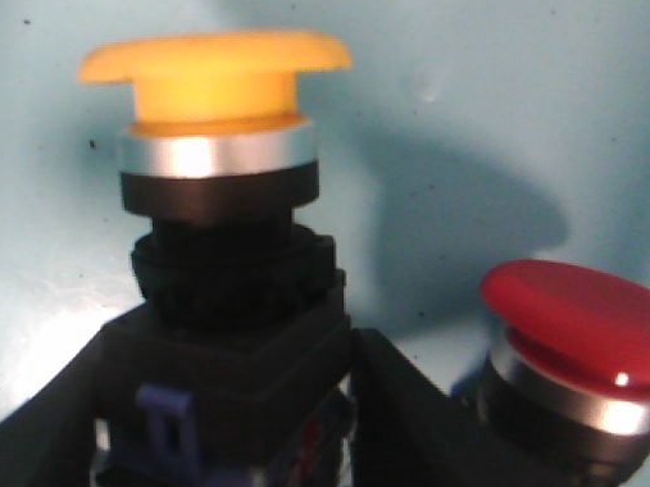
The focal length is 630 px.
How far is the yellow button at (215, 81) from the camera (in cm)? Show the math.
Real size ~ 1.4 cm
Edge pixels: (213, 34), (219, 132)
Size in the image = sqrt((219 - 213)**2 + (132 - 34)**2) = 98 px
Distance = focal length * real size / size in the image = 630 * 1.4 / 98 = 9.0 cm
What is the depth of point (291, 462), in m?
0.097
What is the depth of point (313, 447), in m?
0.098
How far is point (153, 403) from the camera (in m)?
0.089
